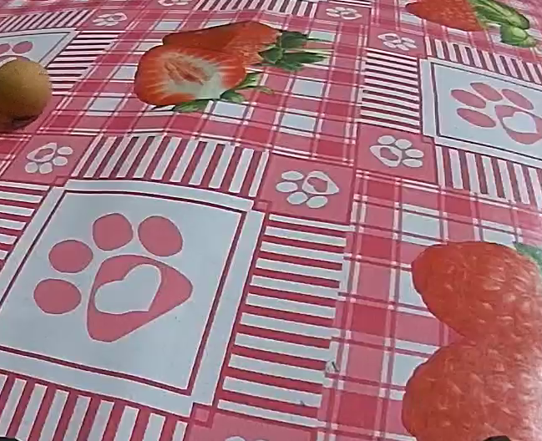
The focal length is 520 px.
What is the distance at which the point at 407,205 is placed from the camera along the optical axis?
165 millimetres

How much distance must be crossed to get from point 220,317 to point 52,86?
0.15 meters

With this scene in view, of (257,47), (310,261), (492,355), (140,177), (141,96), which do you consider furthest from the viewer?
(257,47)

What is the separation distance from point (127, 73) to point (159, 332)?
138mm

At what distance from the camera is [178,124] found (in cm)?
19.2

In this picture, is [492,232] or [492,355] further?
[492,232]

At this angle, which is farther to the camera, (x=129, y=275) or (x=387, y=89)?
(x=387, y=89)

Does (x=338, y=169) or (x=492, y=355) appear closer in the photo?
(x=492, y=355)

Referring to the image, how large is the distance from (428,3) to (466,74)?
9.1 cm

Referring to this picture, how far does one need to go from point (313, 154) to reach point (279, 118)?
0.083ft

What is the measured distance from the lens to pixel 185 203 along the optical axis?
162 mm

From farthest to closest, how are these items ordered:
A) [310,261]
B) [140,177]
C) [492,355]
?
[140,177], [310,261], [492,355]

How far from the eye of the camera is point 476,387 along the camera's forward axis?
0.12 m

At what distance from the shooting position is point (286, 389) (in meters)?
0.12

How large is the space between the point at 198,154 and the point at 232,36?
0.10 meters

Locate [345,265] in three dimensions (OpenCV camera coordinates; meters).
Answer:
(0.021, 0.013, 0.147)

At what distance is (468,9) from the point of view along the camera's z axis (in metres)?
0.29

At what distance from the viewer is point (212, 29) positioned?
251 millimetres

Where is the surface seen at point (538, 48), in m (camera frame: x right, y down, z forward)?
(0.158, -0.108, 0.265)

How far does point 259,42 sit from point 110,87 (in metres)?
0.07

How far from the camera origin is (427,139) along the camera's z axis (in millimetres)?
191

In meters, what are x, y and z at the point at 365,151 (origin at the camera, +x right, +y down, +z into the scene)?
(0.034, -0.025, 0.184)

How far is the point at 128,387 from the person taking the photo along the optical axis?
11.8 cm
